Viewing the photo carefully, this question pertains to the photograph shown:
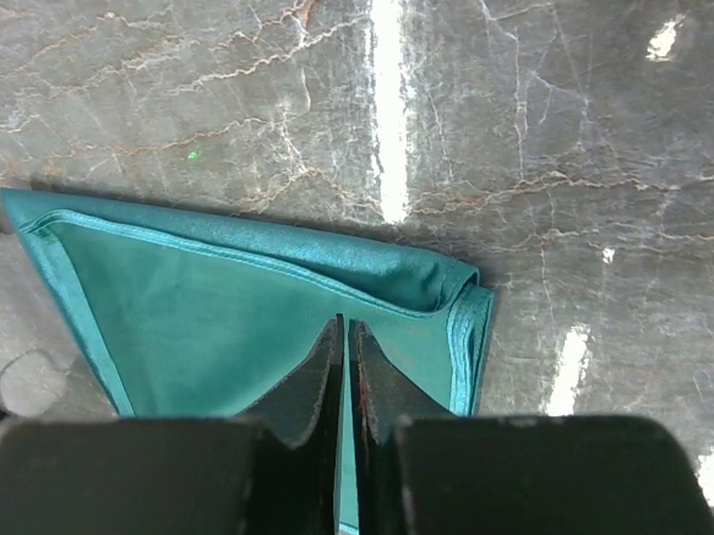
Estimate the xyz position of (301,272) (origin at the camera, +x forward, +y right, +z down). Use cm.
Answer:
(18.8, -2.2, 0.2)

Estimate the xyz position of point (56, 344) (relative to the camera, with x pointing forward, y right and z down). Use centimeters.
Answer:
(34.9, -22.2, 5.7)

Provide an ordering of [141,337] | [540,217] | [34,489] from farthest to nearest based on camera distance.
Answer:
1. [141,337]
2. [540,217]
3. [34,489]

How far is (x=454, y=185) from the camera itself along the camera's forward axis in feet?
0.506

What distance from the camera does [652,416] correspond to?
0.580 feet

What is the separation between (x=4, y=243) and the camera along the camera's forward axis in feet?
0.957

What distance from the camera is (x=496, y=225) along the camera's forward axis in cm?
15.7

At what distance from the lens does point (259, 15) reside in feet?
0.480

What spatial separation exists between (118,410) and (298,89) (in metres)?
0.273

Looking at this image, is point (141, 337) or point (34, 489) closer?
point (34, 489)

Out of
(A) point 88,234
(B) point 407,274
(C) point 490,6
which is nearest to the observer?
(C) point 490,6

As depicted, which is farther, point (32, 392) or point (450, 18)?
point (32, 392)

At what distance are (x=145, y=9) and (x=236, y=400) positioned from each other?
20.3 cm

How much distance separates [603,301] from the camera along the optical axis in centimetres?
15.7

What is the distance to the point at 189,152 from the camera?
0.190 m

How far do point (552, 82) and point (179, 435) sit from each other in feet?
0.422

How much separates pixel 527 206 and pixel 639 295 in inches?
1.82

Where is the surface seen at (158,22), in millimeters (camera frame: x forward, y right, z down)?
(162, -68, -84)

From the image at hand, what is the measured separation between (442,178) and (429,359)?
0.078 m

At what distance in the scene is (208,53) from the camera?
0.161 meters

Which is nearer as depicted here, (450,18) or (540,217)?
(450,18)

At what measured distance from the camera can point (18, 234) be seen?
0.240m

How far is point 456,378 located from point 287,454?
15.7 centimetres
